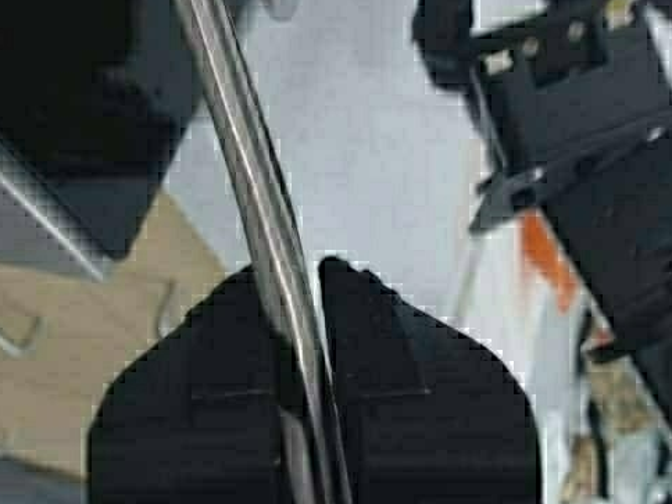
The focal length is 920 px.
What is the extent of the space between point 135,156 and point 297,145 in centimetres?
12.0

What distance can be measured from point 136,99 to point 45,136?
0.127 ft

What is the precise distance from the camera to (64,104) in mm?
246

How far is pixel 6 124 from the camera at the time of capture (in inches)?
9.04

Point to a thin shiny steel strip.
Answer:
(224, 93)

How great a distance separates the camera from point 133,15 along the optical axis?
0.877ft

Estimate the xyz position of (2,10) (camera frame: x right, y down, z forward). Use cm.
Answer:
(-7.9, -5.7, 22.4)

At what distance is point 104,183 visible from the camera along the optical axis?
0.266 m

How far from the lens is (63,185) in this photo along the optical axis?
251mm

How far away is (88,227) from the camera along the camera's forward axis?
10.35 inches

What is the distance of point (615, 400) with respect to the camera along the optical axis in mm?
1373

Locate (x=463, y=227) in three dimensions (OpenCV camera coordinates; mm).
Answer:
(91, -18, 655)

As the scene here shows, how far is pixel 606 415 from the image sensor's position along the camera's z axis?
138.7 cm

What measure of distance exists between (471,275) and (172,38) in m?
0.433
